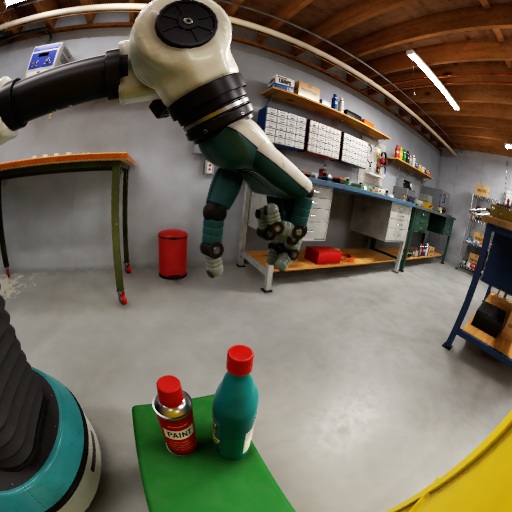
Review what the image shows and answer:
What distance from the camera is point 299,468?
530mm

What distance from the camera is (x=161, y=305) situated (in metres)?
1.427

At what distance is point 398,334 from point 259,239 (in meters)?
1.568

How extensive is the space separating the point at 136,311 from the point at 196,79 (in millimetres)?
1455

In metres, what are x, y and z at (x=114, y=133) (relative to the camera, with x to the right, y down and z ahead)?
(-1.152, -0.997, 1.490)

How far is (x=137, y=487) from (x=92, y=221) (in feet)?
6.207

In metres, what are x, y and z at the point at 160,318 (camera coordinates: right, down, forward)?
(-0.568, 0.372, 1.287)

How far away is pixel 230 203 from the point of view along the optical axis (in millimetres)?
210

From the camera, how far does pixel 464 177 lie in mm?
3146

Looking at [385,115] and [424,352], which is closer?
[424,352]

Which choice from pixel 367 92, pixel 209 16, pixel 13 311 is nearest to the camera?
pixel 209 16

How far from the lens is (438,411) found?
2.230 ft

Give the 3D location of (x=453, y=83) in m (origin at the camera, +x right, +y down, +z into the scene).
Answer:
(1.980, -1.729, 1.286)

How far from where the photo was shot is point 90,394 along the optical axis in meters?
0.662

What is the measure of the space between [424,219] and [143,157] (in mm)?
3387

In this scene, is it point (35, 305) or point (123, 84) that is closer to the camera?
point (123, 84)

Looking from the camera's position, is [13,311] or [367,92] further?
[367,92]

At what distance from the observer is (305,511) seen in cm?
37.4

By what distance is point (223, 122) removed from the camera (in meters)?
0.146

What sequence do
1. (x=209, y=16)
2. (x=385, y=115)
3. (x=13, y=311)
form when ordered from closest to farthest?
(x=209, y=16), (x=13, y=311), (x=385, y=115)

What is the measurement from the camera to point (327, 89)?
6.993ft

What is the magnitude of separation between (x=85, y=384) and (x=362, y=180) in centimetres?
328.0

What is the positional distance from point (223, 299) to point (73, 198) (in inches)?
59.53
